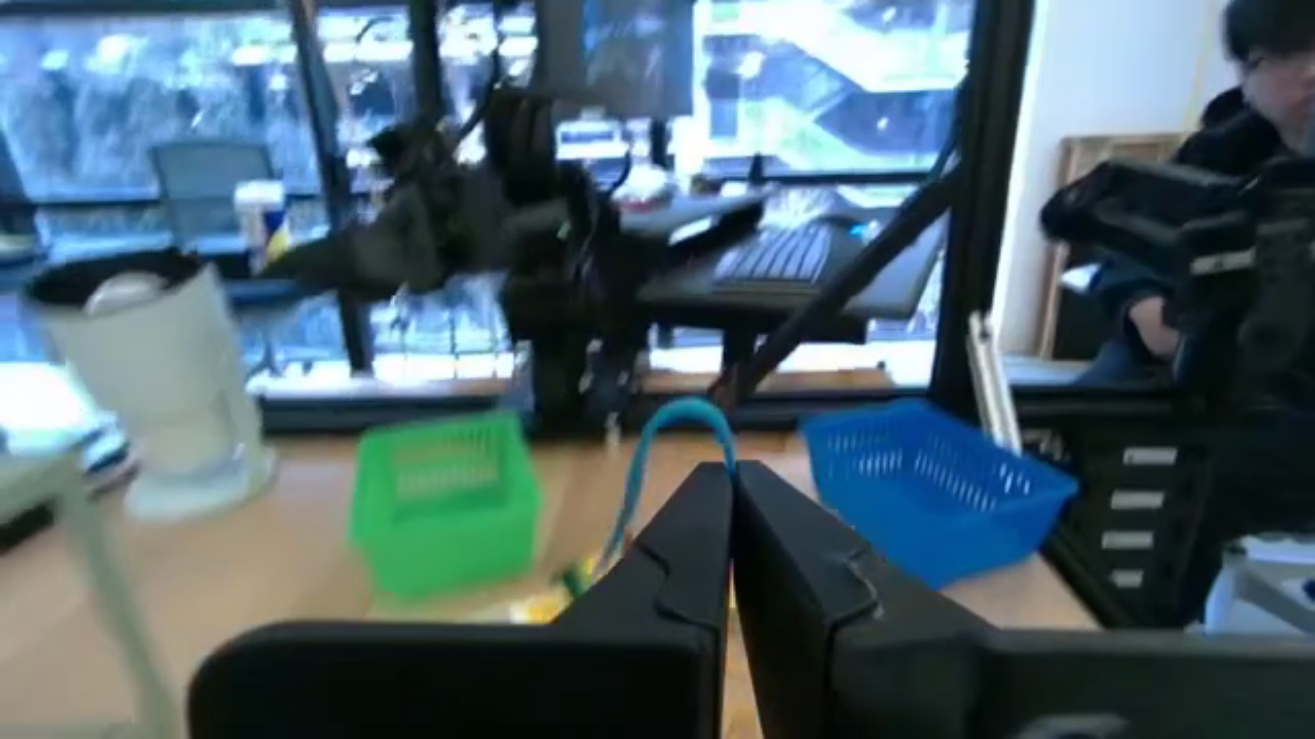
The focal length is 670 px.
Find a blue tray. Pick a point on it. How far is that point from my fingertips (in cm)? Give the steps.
Where the fingertips would meet: at (724, 492), depth ≈ 11.0 cm
Blue tray: at (935, 483), depth ≈ 51.1 cm
Ahead = object depth - fingertip depth = 51.1 - 11.0 = 40.1 cm
Right of the fingertips ≈ 20.0 cm
Down from the fingertips ≈ 6.4 cm
Total distance = √(ahead² + right² + down²) = √(40.1² + 20.0² + 6.4²) = 45.3 cm
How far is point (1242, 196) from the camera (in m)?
0.548
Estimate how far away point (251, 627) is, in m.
0.388
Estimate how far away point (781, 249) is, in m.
1.040
